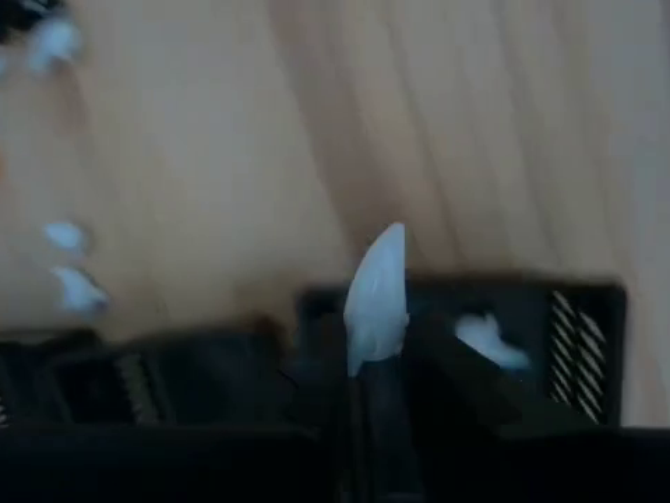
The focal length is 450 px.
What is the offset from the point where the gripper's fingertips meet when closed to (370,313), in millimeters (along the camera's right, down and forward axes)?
(1, -4, 0)

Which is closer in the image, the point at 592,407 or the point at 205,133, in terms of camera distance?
the point at 592,407

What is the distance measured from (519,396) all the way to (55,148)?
0.264 meters

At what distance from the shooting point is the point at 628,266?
0.194 metres

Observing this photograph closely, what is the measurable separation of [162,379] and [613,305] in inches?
7.51

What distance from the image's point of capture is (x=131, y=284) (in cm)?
25.3

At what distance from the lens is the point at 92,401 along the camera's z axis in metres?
0.222

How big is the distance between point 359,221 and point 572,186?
0.092 m

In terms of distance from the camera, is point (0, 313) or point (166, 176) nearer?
point (166, 176)

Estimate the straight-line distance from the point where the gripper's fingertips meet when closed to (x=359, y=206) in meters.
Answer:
0.112

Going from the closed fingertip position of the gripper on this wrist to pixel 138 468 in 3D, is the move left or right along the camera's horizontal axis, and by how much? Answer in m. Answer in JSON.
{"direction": "left", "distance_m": 0.024}

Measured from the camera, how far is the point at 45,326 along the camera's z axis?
0.902 feet

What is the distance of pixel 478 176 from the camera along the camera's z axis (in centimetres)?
19.9

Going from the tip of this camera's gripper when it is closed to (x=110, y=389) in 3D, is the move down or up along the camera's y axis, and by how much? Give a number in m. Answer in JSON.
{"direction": "down", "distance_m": 0.049}

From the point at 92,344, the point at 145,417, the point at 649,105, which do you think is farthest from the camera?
the point at 92,344

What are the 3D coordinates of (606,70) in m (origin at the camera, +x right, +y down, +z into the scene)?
(0.106, -0.071, 0.179)

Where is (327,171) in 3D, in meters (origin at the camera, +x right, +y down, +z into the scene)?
(-0.004, -0.037, 0.213)

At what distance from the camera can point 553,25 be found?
179mm

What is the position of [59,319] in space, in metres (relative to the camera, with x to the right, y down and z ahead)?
(-0.168, 0.041, 0.271)

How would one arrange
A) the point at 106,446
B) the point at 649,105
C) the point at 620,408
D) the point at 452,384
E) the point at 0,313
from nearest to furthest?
1. the point at 106,446
2. the point at 452,384
3. the point at 620,408
4. the point at 649,105
5. the point at 0,313

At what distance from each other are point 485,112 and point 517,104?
1.3 cm

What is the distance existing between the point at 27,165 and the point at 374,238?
20.0 centimetres

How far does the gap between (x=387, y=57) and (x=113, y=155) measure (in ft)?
0.487

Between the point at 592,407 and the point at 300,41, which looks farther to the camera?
the point at 300,41

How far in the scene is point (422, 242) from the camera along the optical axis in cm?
21.1

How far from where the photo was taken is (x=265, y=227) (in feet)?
0.743

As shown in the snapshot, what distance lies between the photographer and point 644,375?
0.203 m
